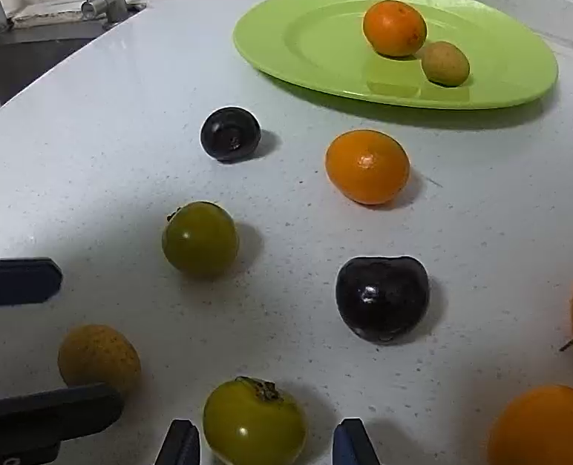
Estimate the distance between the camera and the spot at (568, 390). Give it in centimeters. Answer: 11.0cm from the camera.
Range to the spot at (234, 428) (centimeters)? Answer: Around 11.2cm.
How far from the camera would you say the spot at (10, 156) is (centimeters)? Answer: It's roughly 25.9cm from the lens.
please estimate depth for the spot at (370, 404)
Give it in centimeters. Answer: Looks like 13.6cm.
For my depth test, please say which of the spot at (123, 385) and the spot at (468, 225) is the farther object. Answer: My answer is the spot at (468, 225).
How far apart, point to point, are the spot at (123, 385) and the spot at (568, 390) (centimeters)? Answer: They're about 13.8cm apart.
